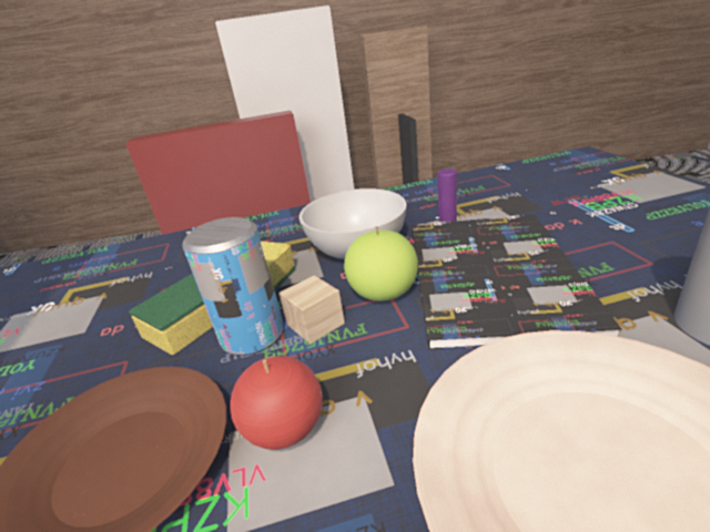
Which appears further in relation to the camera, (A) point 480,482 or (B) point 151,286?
(B) point 151,286

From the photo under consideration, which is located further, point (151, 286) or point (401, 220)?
point (151, 286)

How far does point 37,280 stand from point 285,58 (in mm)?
1471

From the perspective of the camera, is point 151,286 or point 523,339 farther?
point 151,286

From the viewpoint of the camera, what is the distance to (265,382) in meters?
0.29

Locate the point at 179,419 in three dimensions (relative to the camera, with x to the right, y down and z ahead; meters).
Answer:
(-0.145, 0.127, 0.342)

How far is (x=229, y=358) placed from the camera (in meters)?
0.41

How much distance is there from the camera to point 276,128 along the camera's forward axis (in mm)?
1606

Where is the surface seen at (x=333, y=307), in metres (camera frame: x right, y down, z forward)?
(-0.022, 0.041, 0.412)

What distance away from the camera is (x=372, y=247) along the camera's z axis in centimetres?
41.9

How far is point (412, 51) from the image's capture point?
7.768ft

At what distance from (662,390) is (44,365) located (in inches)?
22.23

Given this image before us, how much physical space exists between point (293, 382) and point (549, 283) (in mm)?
287

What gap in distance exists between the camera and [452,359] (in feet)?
1.21

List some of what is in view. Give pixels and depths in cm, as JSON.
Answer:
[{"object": "can", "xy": [234, 284], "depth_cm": 36.3}, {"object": "sponge", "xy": [173, 316], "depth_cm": 41.5}, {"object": "plate", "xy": [114, 454], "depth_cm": 32.1}, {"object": "cube", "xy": [312, 308], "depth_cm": 39.5}]

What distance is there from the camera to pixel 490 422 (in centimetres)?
30.1

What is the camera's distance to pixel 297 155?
167.6 centimetres

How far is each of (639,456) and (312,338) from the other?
271 millimetres
